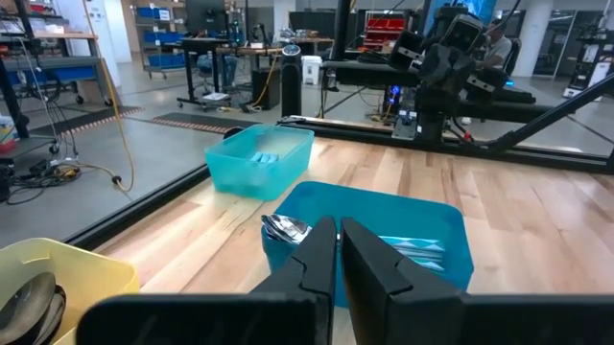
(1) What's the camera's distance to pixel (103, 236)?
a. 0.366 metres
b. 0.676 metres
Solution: a.
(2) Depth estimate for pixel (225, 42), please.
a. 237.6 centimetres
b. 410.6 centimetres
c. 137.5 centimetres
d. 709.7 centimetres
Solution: b.
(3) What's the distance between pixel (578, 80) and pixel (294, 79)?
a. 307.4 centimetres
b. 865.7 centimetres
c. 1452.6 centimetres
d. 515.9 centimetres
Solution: d.
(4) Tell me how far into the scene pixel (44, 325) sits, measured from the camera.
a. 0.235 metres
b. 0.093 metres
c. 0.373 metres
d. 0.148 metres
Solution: a.
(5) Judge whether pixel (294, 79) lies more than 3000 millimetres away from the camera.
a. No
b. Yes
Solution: a.
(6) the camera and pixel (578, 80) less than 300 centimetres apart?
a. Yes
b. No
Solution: b.
